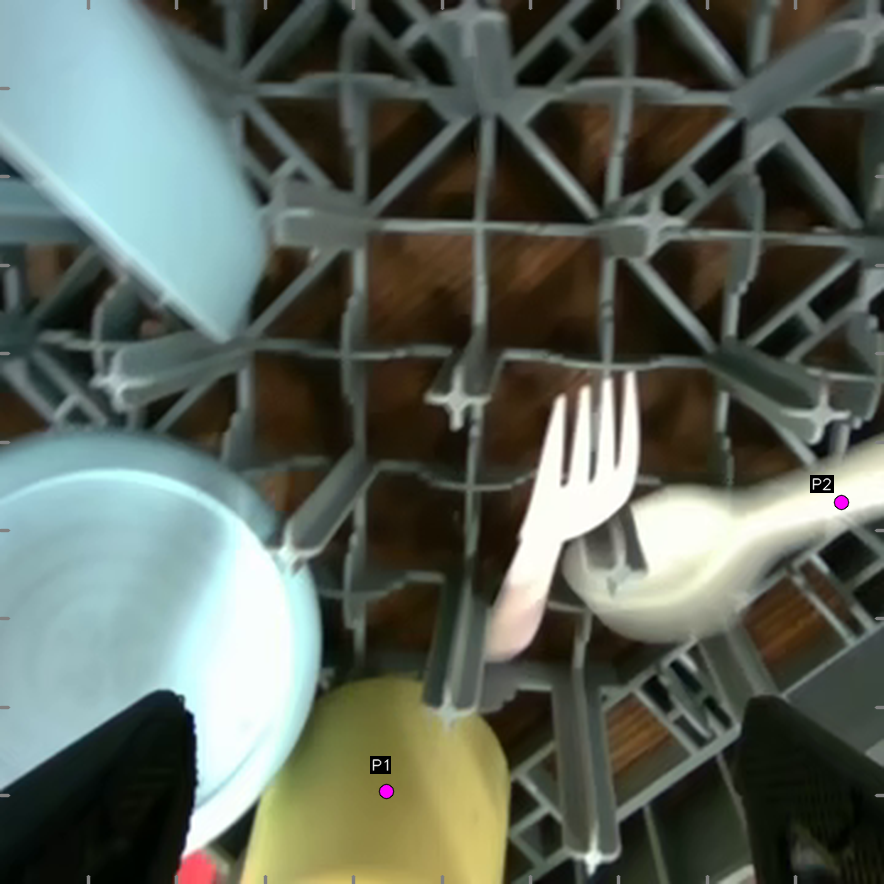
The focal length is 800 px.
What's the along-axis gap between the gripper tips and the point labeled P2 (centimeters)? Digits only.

12.9

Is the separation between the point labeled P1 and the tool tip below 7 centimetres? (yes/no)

no

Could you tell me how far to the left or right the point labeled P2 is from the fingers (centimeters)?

right: 10.8

